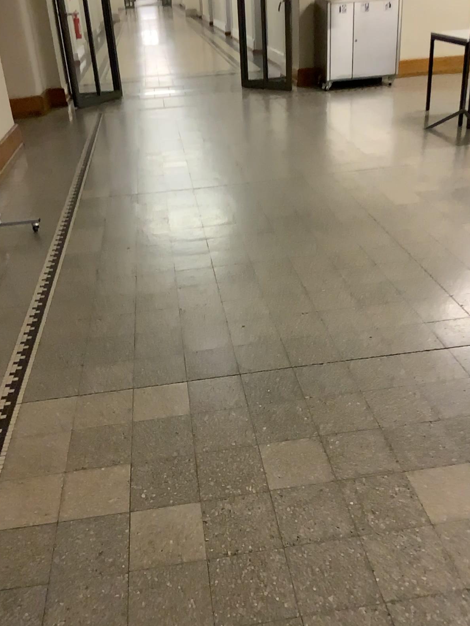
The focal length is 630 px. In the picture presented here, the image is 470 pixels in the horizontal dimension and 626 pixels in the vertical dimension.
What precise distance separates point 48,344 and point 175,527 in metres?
1.19

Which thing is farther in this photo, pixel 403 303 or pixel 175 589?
pixel 403 303

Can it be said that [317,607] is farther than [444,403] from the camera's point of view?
No

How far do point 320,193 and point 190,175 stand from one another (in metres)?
1.05

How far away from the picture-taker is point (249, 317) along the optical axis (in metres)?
2.75

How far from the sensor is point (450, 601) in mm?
1501

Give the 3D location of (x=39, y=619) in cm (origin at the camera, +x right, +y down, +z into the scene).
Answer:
(-46, 72, 153)

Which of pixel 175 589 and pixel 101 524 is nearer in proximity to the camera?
pixel 175 589

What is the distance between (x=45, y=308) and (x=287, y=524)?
1.69 metres

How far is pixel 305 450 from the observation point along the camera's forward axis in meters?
1.98

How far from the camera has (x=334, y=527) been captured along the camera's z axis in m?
1.71

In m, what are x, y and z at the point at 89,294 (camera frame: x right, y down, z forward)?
(-0.71, -0.09, 3.05)

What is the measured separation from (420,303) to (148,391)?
1.25 meters

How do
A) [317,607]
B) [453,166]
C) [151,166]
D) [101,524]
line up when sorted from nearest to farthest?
[317,607] < [101,524] < [453,166] < [151,166]

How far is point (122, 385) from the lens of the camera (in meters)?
2.36

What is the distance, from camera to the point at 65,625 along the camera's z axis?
59.5 inches

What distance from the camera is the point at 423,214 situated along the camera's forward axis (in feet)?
12.1

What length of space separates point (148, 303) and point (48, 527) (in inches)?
52.4

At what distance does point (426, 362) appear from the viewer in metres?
2.36

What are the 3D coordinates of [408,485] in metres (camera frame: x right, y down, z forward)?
(0.49, 0.49, 1.82)

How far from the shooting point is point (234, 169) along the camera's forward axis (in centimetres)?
468

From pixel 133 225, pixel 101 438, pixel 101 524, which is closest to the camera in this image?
pixel 101 524

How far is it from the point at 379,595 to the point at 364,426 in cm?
61
